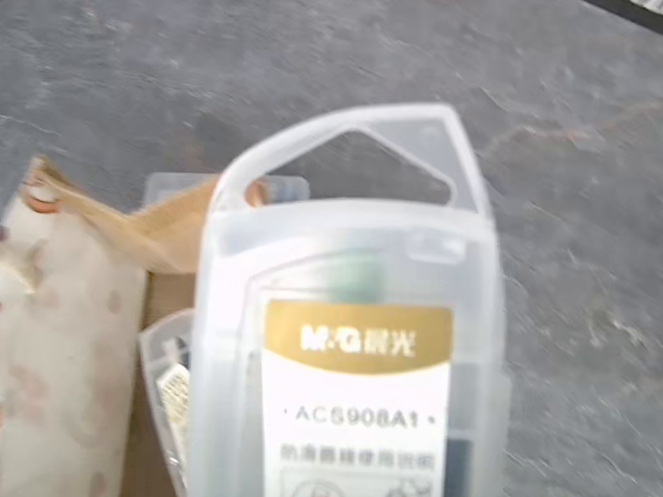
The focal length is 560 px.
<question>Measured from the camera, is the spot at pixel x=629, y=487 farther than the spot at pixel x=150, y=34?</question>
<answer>nope</answer>
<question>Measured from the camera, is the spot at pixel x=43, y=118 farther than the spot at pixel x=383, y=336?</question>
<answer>yep</answer>
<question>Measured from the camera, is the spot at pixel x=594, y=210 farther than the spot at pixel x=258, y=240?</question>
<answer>yep</answer>
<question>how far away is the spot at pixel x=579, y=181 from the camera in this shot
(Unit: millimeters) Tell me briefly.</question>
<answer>Looks like 415 millimetres.</answer>
